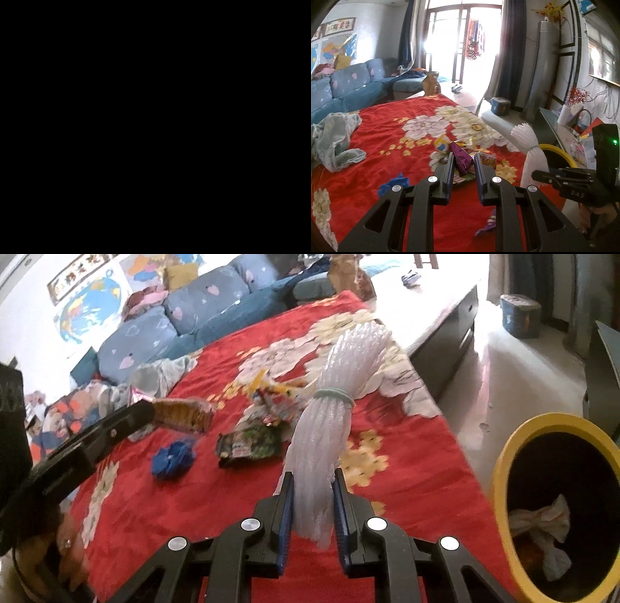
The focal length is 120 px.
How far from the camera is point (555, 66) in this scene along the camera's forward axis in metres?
1.313

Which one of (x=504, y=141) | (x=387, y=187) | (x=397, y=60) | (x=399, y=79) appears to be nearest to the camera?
(x=387, y=187)

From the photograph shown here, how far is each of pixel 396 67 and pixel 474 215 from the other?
3.155 m

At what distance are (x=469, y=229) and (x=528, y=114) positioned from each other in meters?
2.005

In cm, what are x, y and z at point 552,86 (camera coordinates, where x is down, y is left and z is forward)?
(-67.0, -145.4, 149.2)

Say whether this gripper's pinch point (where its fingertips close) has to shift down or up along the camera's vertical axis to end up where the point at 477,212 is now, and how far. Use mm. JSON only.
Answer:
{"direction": "down", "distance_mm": 119}

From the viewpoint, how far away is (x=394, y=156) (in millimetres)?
261

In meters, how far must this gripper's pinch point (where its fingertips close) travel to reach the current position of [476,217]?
0.130

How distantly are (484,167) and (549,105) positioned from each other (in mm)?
2106

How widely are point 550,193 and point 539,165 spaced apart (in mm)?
124

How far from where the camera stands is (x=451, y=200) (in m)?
0.192

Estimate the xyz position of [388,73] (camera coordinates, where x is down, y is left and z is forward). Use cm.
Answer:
(-128.3, 183.1, 222.0)

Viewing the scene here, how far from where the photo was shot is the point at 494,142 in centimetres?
35.1

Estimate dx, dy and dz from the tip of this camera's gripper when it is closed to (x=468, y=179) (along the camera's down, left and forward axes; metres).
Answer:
(0.071, -0.007, 0.096)

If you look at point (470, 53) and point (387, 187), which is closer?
point (387, 187)

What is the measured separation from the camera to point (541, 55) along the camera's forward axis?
1288 mm

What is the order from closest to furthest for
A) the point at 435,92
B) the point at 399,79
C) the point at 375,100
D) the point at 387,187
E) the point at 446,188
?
the point at 446,188 < the point at 387,187 < the point at 435,92 < the point at 375,100 < the point at 399,79

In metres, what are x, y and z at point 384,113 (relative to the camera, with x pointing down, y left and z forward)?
(-0.060, 0.362, 0.447)

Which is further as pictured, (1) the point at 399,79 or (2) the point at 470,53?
(2) the point at 470,53

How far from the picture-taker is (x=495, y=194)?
0.065 metres

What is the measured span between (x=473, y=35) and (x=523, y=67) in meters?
1.441

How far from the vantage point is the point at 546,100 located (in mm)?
1615

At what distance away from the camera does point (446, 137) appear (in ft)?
0.979

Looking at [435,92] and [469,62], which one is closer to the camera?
[435,92]

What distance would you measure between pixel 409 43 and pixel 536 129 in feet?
9.291

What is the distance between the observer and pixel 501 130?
5.080 ft

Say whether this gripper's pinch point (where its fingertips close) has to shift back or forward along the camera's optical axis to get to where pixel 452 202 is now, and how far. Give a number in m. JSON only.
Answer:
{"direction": "forward", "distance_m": 0.059}
